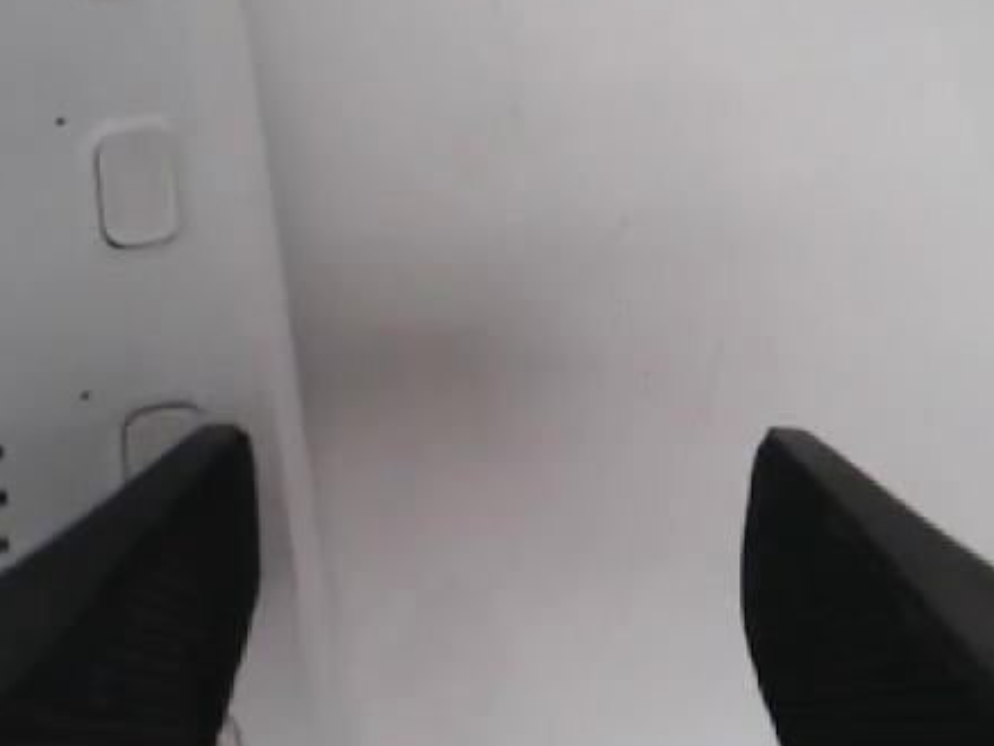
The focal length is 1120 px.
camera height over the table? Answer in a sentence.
The camera is 0.186 metres above the table.
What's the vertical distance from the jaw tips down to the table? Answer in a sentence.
To bring its tips level with the table, the hand must descend 0.061 metres.
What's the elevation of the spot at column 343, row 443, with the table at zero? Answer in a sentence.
Measured up from the table, the spot at column 343, row 443 is at 0.000 metres.
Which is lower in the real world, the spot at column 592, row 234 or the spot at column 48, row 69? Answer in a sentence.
The one that's lower is the spot at column 592, row 234.
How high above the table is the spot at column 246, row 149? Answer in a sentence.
Measured up from the table, the spot at column 246, row 149 is at 0.022 metres.
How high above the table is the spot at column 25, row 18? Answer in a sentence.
Measured up from the table, the spot at column 25, row 18 is at 0.028 metres.
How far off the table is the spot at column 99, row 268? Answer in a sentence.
Relative to the table, the height of the spot at column 99, row 268 is 0.027 metres.
